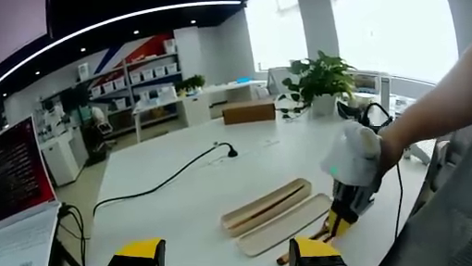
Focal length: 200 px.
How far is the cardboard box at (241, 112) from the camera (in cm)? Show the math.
Physical size ~ 29.7 cm
Endpoints: (222, 114), (274, 109)
Apparent size = sqrt((274 - 222)**2 + (114 - 109)**2) = 52 px
Distance from the camera = focal length * physical size / apparent size = 200 * 29.7 / 52 = 114.2 cm
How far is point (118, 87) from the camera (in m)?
4.740
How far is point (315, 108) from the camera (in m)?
1.070
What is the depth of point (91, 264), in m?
0.307
